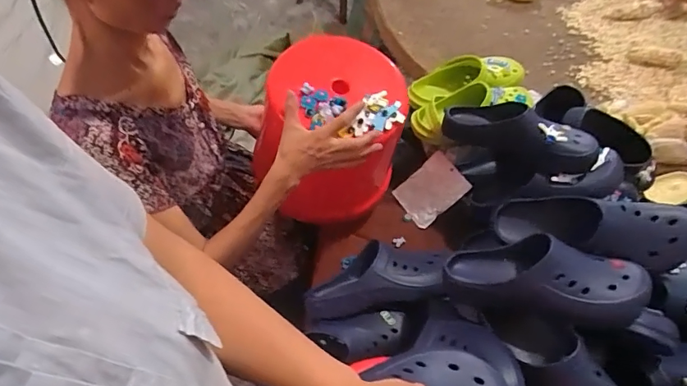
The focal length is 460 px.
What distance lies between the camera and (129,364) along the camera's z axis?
0.229 m

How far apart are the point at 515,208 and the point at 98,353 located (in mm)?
735

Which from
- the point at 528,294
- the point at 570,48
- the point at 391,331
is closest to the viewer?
the point at 528,294

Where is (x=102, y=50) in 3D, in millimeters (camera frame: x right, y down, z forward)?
(-338, -199, 646)

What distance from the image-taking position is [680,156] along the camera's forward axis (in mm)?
1097

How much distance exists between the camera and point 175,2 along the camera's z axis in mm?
610

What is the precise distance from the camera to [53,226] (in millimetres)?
229

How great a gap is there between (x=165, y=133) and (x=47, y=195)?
0.541 meters

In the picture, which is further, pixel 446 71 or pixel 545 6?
pixel 545 6

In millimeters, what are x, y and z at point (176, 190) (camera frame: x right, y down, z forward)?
(-293, -3, 799)

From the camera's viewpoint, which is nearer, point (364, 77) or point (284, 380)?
point (284, 380)

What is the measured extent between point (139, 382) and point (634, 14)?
1.719 m

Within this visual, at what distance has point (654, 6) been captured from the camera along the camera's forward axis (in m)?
1.488

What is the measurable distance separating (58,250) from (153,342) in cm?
7.2

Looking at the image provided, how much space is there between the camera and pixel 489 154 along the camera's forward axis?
99.1 cm

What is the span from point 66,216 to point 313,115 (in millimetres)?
544

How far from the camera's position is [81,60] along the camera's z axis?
64.4 cm

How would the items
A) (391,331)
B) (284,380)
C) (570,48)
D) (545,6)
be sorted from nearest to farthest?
(284,380)
(391,331)
(570,48)
(545,6)

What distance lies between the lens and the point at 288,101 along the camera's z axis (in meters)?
0.746

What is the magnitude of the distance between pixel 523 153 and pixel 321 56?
441 mm

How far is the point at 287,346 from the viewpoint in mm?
450

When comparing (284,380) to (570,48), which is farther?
(570,48)

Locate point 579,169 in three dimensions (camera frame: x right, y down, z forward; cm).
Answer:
(44.6, -4.3, 87.5)
